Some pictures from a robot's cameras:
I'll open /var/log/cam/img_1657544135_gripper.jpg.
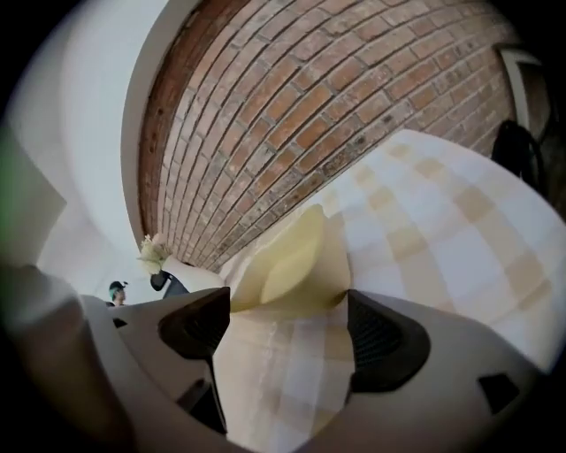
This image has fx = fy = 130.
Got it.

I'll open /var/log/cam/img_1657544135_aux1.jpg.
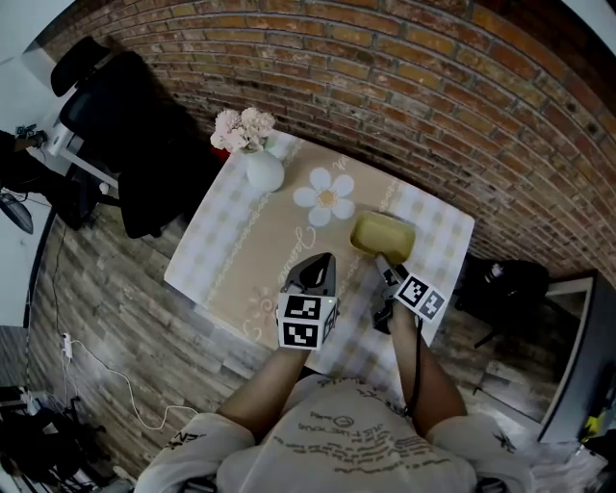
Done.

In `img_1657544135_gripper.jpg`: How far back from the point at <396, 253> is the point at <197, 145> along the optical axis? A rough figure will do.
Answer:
308 mm.
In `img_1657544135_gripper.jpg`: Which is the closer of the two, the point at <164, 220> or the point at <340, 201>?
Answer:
The point at <340, 201>.
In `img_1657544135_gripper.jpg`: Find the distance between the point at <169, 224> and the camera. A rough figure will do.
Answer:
767 mm.
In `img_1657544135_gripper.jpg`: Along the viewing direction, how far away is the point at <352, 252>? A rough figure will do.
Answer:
142 mm.
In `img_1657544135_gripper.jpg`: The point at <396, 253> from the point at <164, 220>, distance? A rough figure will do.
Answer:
1150 mm.
